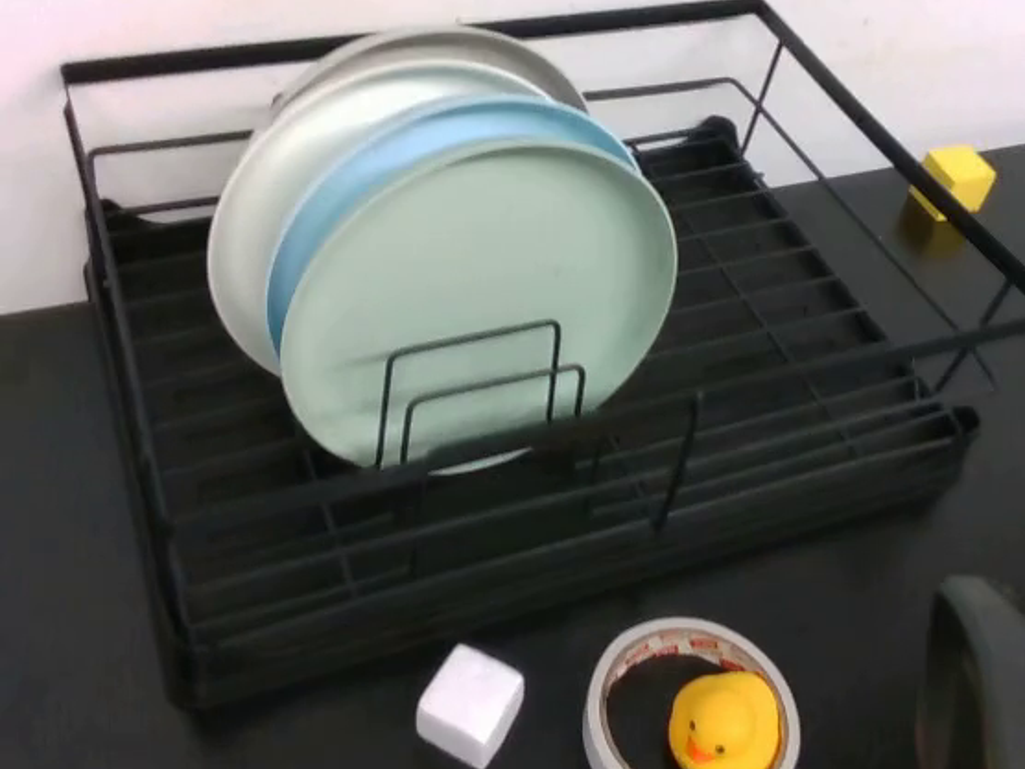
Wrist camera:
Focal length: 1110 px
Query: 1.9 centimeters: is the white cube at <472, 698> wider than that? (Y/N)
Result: Y
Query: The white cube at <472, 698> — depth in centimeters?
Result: It's 47.1 centimeters away.
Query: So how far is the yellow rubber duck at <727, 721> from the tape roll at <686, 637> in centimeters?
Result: Around 6.0 centimeters, point to point.
